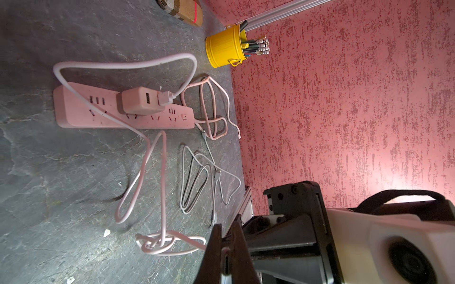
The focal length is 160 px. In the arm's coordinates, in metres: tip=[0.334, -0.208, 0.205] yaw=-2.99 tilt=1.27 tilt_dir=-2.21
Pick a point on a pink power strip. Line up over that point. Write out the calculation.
Pink power strip: at (75, 115)
Spot straight below the gripper: (58, 213)
Gap right in the picture ≈ -0.017 m (measured in the arm's xy plane; from this camera angle, the point appears right of the landing spot)
Gap up in the picture ≈ 0.093 m
Picture right, in the arm's axes = (cos(yaw), sin(yaw)) = (cos(-2.99), sin(-2.99)) = (-0.989, -0.151)
Picture up, in the arm's axes = (-sin(yaw), cos(yaw)) = (0.151, -0.989)
Move = gap right × picture right + gap up × picture up = -0.017 × (-0.989, -0.151) + 0.093 × (0.151, -0.989) = (0.031, -0.089) m
Goal = tip + move = (0.334, -0.208) + (0.031, -0.089) = (0.365, -0.297) m
Distance to move = √(0.031² + (-0.089)²) = 0.094 m
Lined up before moving (within 0.02 m)? 0.094 ≥ 0.02, so no
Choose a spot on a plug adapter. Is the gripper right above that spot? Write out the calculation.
Plug adapter: at (139, 99)
Spot straight below the gripper: (58, 213)
Gap right in the picture ≈ 0.021 m
Gap up in the picture ≈ 0.120 m
Picture right, in the arm's axes = (cos(yaw), sin(yaw)) = (cos(-2.99), sin(-2.99)) = (-0.989, -0.151)
Picture up, in the arm's axes = (-sin(yaw), cos(yaw)) = (0.151, -0.989)
Move = gap right × picture right + gap up × picture up = 0.021 × (-0.989, -0.151) + 0.120 × (0.151, -0.989) = (-0.003, -0.122) m
Goal = tip + move = (0.334, -0.208) + (-0.003, -0.122) = (0.331, -0.330) m
Distance to move = √((-0.003)² + (-0.122)²) = 0.122 m
Lined up (within 0.02 m)? 0.122 ≥ 0.02, so no
